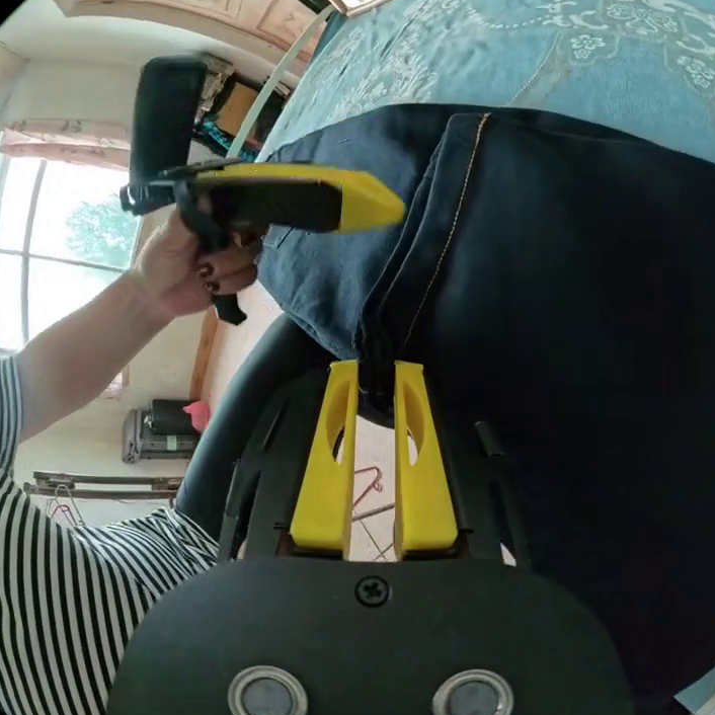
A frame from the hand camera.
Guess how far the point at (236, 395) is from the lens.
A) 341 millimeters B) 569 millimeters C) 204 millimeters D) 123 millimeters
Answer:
A) 341 millimeters
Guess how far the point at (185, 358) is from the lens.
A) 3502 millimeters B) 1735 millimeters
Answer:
A) 3502 millimeters
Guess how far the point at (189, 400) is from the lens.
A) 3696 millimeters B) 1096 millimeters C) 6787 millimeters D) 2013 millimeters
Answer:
A) 3696 millimeters
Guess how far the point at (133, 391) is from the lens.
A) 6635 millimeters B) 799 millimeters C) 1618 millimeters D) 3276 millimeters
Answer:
D) 3276 millimeters
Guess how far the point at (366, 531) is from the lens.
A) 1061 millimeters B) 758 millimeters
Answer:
A) 1061 millimeters
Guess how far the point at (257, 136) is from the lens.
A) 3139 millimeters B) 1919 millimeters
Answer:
B) 1919 millimeters
